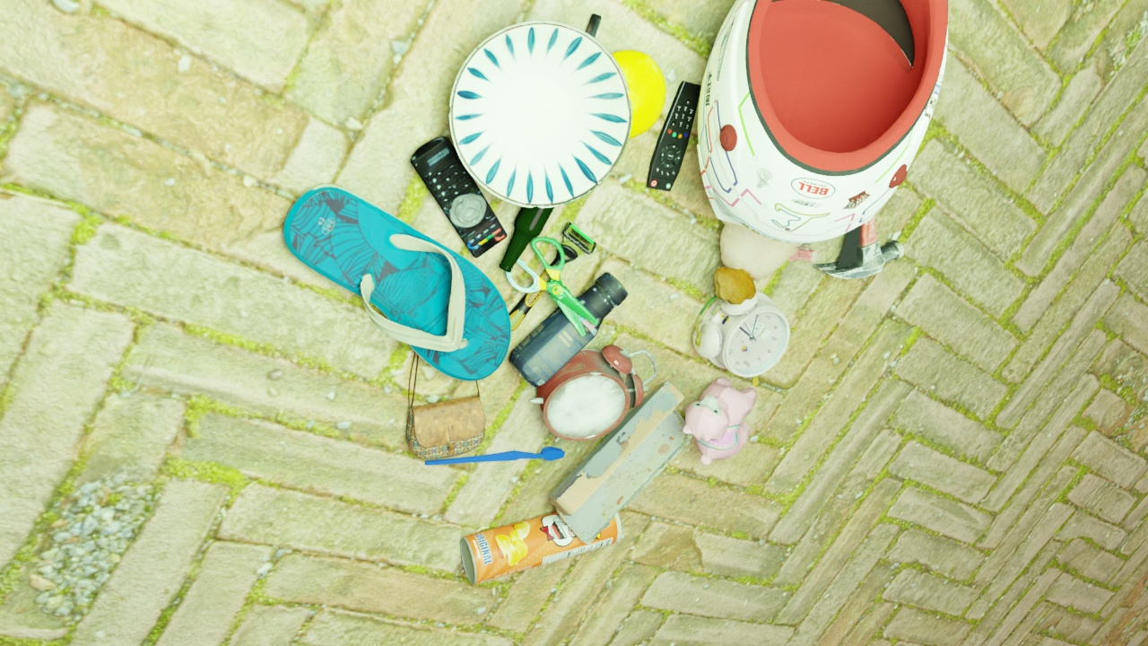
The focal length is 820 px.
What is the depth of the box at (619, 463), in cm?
107.4
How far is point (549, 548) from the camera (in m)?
1.079
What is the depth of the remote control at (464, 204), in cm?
86.4
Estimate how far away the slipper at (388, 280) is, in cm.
85.9
